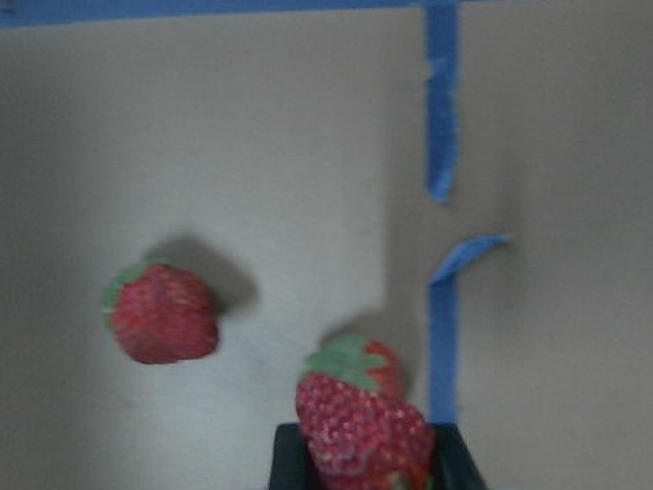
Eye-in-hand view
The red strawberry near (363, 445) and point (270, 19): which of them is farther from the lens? point (270, 19)
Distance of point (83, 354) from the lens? 21.9 cm
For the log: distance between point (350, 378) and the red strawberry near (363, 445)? 2.5 cm
